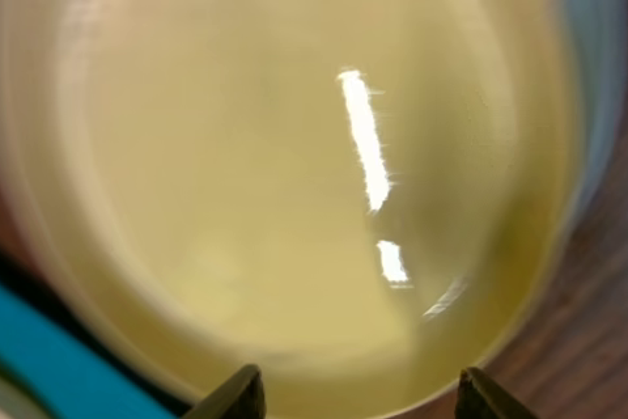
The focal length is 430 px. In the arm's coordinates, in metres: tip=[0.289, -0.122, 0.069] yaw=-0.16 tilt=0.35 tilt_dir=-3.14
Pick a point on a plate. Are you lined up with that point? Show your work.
Plate: at (285, 197)
Going straight down, the gripper lands at: (425, 244)
Offset right in the image ~ -0.056 m
Offset up in the image ~ 0.011 m
Image right, in the arm's axes = (cos(yaw), sin(yaw)) = (cos(-0.16), sin(-0.16)) = (0.987, -0.159)
Image up, in the arm's axes = (-sin(yaw), cos(yaw)) = (0.159, 0.987)
Move = offset right * image right + offset up * image up = -0.056 * (0.987, -0.159) + 0.011 * (0.159, 0.987) = (-0.054, 0.020) m
Target = tip + move = (0.289, -0.122) + (-0.054, 0.020) = (0.235, -0.102) m
Distance to move = sqrt((-0.054)**2 + 0.020**2) = 0.058 m
Lined up (within 0.02 m)? 0.058 >= 0.02, so no
